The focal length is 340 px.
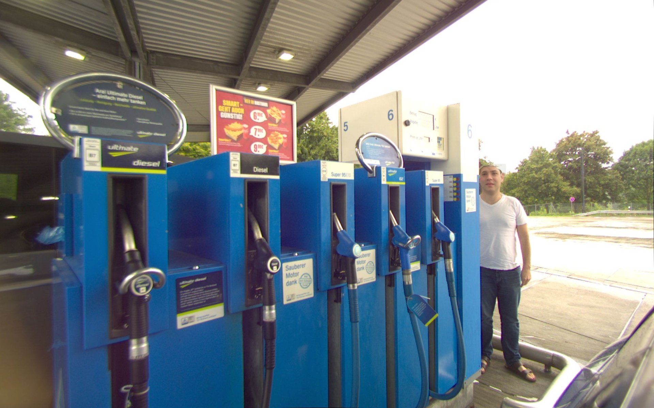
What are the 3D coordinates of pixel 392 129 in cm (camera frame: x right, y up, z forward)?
(40, 39, 190)

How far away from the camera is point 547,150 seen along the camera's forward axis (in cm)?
5312

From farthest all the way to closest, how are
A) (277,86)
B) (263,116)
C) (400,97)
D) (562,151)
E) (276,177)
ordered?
(562,151) → (400,97) → (263,116) → (277,86) → (276,177)

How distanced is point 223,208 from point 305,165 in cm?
58

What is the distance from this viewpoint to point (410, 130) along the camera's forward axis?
1.99m

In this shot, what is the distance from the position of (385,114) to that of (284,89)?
70 centimetres

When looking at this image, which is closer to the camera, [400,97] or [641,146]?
[400,97]

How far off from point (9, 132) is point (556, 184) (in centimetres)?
5729

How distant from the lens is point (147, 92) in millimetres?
1057

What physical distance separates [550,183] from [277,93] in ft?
190

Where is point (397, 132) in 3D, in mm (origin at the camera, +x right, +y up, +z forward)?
(415, 359, 1868)

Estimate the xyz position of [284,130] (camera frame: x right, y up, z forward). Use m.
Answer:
(-0.18, 0.31, 1.57)

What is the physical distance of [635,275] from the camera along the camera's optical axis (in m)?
6.80

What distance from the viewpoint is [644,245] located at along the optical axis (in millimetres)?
11895

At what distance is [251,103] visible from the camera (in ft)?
4.37

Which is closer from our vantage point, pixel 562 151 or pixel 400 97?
pixel 400 97

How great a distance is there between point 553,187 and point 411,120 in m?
57.1

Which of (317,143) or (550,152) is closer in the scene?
(317,143)

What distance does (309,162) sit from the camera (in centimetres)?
159

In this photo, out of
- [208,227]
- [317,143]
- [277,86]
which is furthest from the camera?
[208,227]

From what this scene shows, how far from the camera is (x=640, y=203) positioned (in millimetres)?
48300

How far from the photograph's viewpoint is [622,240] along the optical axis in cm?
1346

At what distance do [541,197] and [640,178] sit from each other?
43.8 ft
